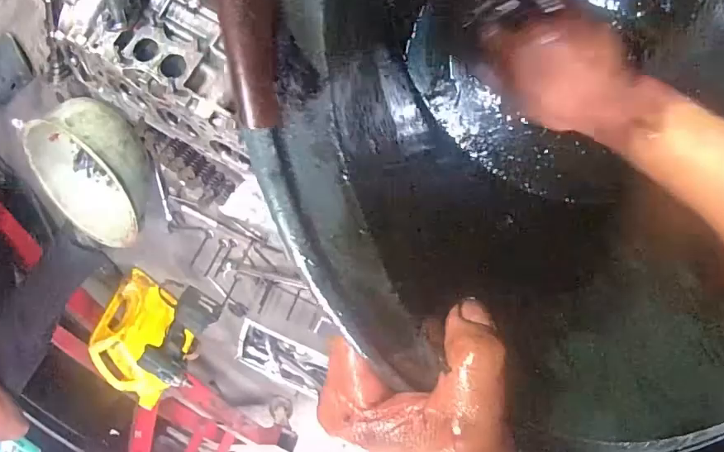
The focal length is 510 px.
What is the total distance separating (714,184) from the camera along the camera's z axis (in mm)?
253

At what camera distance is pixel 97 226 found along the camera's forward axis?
100.4cm

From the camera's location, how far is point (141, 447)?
1507 mm

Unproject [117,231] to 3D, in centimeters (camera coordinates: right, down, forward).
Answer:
(-49.5, 1.2, 93.3)

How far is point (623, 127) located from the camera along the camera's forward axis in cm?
28.8

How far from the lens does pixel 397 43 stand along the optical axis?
13.92 inches

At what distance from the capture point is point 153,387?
1.219 m

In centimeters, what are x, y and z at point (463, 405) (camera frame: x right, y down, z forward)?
(3.5, 6.6, 17.5)

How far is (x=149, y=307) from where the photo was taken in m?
1.249

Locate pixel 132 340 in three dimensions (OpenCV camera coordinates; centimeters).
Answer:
(-61.9, 29.1, 122.4)

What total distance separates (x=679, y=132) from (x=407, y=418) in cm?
23.8

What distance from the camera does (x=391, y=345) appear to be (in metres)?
0.177

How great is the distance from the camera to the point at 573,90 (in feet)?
0.981
